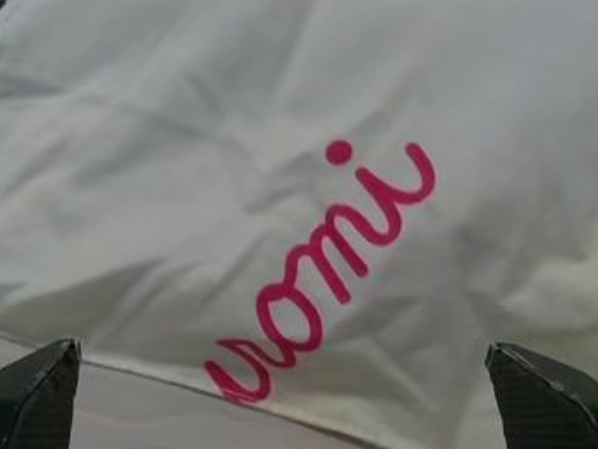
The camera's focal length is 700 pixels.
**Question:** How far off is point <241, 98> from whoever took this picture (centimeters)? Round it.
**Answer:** 22 cm

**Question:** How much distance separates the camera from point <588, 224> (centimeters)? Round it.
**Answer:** 19 cm

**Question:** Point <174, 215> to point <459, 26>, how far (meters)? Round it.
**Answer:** 0.10 m

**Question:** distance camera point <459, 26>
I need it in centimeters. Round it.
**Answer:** 20 cm

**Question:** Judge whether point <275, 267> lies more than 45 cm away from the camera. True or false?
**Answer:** False

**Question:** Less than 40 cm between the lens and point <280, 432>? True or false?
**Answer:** True

